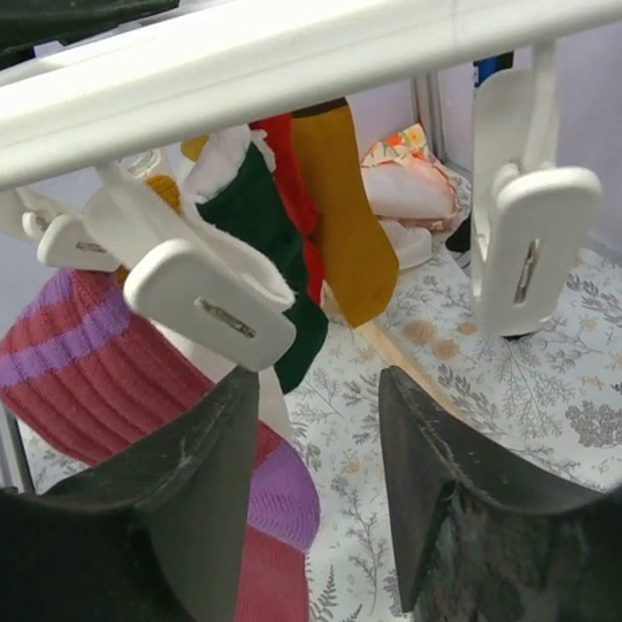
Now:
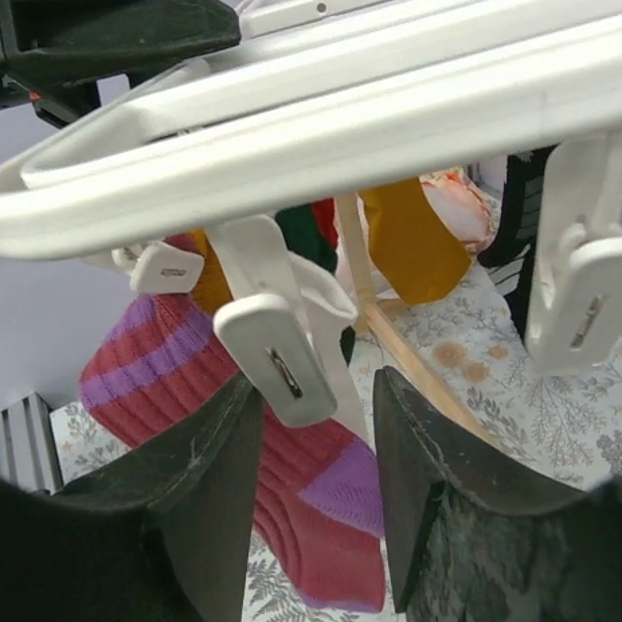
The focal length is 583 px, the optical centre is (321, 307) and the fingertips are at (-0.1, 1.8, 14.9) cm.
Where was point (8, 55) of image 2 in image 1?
out of view
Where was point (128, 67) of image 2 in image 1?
[60, 33]
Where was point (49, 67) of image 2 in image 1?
out of view
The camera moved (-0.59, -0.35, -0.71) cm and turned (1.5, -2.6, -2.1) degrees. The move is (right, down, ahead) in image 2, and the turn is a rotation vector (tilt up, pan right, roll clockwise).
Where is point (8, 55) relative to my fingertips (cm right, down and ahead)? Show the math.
Same point in image 1: out of view, so can't triangulate
Estimated depth ~ 20.6 cm
Right of the camera ~ -11.2 cm
Down from the camera ~ -9.0 cm
From the fingertips = (right, down, depth) - fingertips = (-11.2, -9.0, 20.6) - (-0.1, 1.8, 14.9) = (-11.1, -10.8, 5.7) cm
Between the fingers? no
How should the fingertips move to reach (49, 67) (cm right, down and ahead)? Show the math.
Same point in image 1: out of view, so can't triangulate
Estimated depth ~ 21.3 cm
Right of the camera ~ -10.1 cm
Down from the camera ~ -8.9 cm
From the fingertips = (right, down, depth) - fingertips = (-10.1, -8.9, 21.3) - (-0.1, 1.8, 14.9) = (-10.0, -10.7, 6.4) cm
Between the fingers? no
